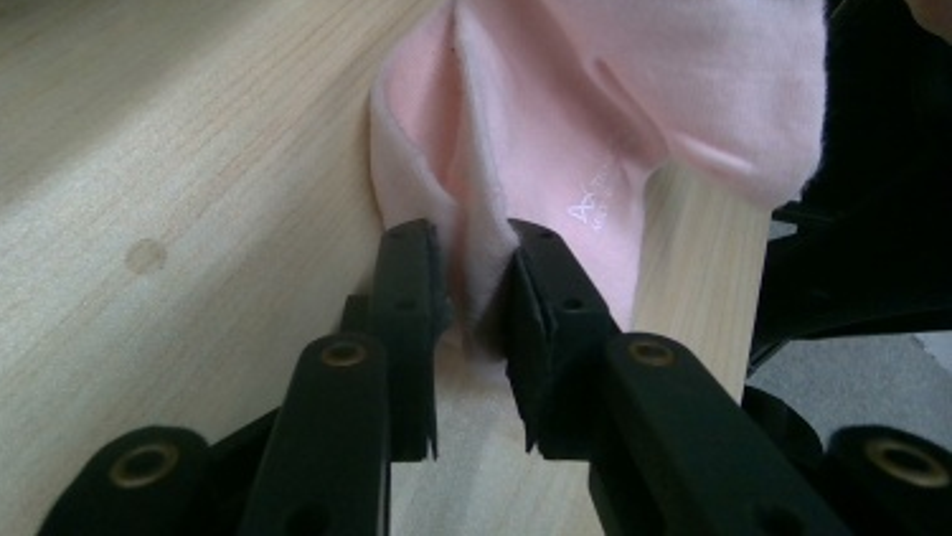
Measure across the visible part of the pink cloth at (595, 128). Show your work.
Actual span ≈ 8.6 cm
Opposite edges: (371, 128), (818, 128)
Span in the image = 818 − 371 = 447 px
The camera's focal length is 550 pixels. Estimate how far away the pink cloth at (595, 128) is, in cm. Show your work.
Distance = focal length × actual span ÷ span in the image = 550 × 8.6 ÷ 447 = 10.6 cm
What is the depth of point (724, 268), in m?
0.181
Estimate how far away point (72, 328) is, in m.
0.083
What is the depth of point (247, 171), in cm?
10.5
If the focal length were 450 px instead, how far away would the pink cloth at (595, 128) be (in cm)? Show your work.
Distance = focal length × actual span ÷ span in the image = 450 × 8.6 ÷ 447 = 8.7 cm
